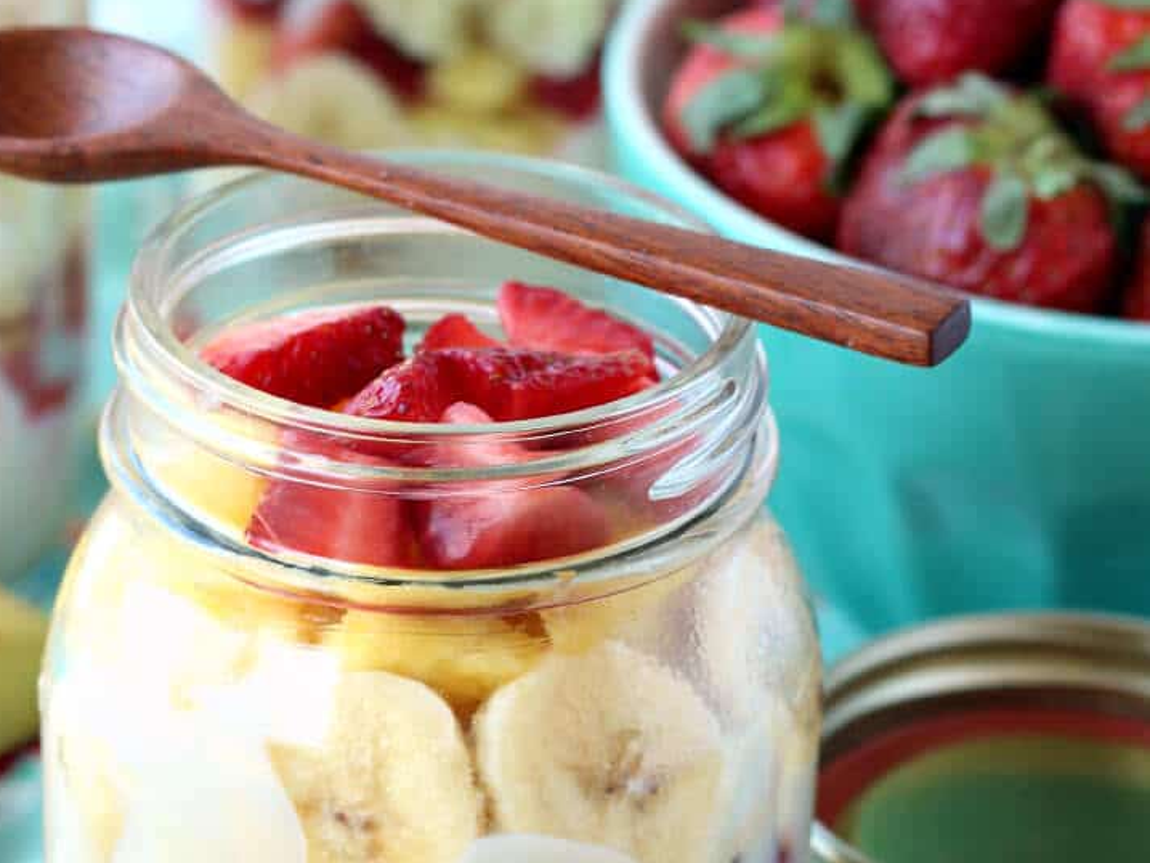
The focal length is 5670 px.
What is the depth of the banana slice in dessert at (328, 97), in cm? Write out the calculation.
Edge pixels: (255, 86), (399, 144)
Physical span ≈ 2.0 cm
Span in pixels = √((399 - 255)² + (144 - 86)²) = 155 px
Depth = focal length · physical span / span in pixels = 5670 · 2.0 / 155 = 73.2 cm
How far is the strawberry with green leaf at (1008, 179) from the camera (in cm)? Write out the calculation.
Edge pixels: (868, 151), (1125, 234)
Physical span ≈ 3.1 cm
Span in pixels = √((1125 - 868)² + (234 - 151)²) = 270 px
Depth = focal length · physical span / span in pixels = 5670 · 3.1 / 270 = 65.1 cm
